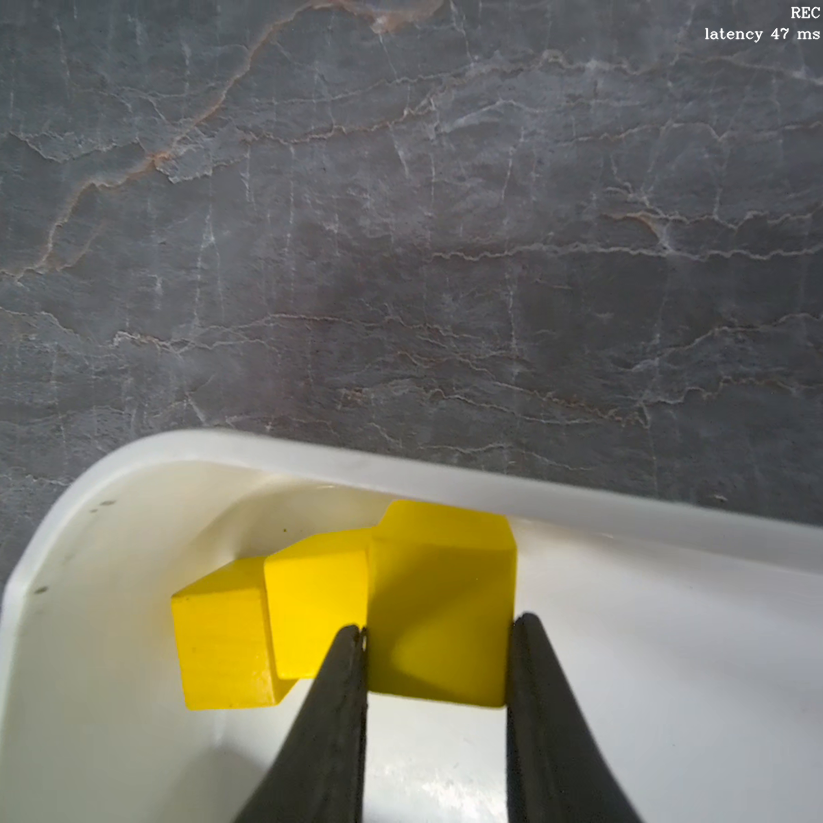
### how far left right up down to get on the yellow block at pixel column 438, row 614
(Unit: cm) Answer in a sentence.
The offset is 0.2 cm to the right and 1.7 cm up.

